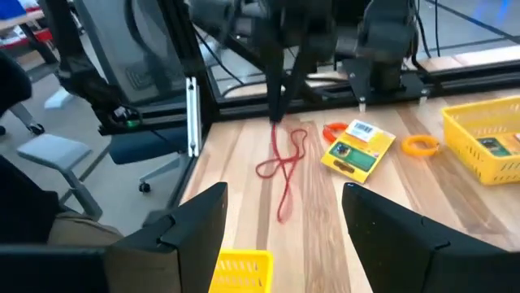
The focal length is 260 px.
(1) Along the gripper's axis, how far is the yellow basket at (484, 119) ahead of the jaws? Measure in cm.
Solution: About 26.7 cm along the axis.
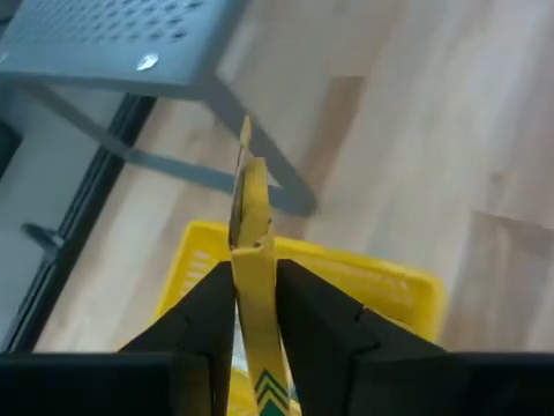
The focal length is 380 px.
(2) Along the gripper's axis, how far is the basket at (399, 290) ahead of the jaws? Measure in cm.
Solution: About 5.4 cm along the axis.
